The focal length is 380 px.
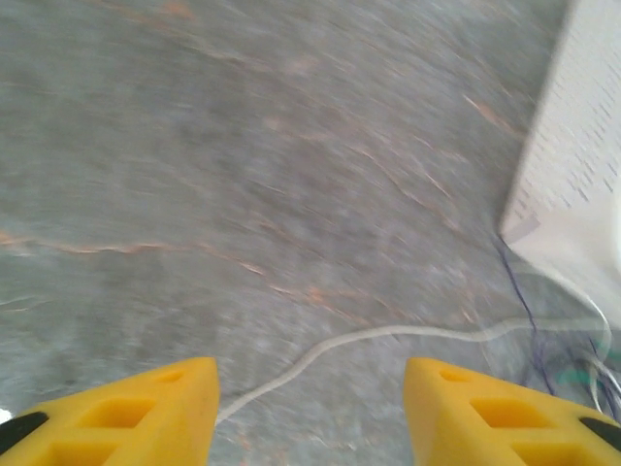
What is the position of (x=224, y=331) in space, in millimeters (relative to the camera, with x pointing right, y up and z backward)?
(-45, -54, -209)

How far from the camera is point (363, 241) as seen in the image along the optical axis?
25.0cm

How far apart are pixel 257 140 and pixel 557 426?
0.648ft

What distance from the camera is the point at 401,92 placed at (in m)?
0.271

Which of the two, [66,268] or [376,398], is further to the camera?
[376,398]

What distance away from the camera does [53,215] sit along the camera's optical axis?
18.1 cm

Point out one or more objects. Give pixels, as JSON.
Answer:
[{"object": "white-grey cable", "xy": [388, 333]}]

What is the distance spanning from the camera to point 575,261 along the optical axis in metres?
0.236

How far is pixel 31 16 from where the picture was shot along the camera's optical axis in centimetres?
18.2

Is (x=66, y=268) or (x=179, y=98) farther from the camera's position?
(x=179, y=98)

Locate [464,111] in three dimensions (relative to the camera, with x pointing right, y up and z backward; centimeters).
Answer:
(12.4, 9.6, -29.6)

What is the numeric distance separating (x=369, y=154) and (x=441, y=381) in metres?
0.198

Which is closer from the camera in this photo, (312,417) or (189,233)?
(189,233)

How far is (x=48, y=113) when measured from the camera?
0.598 ft

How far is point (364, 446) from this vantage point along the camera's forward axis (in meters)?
0.239

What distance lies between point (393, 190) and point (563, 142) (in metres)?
0.184

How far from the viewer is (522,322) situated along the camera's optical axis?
1.003 feet
